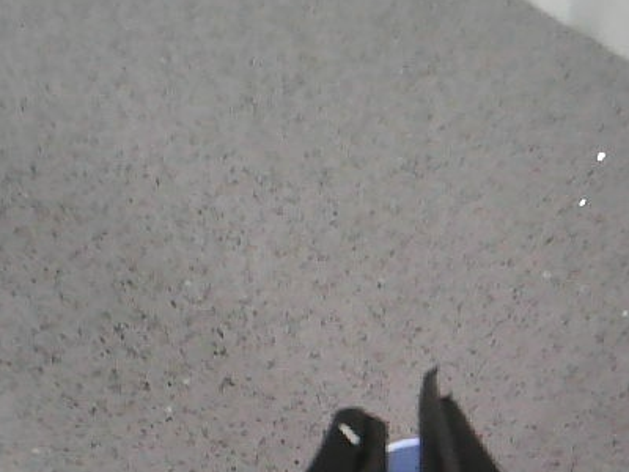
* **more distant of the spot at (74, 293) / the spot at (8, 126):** the spot at (8, 126)
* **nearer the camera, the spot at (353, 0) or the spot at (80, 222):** the spot at (80, 222)
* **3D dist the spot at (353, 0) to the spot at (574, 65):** 7in
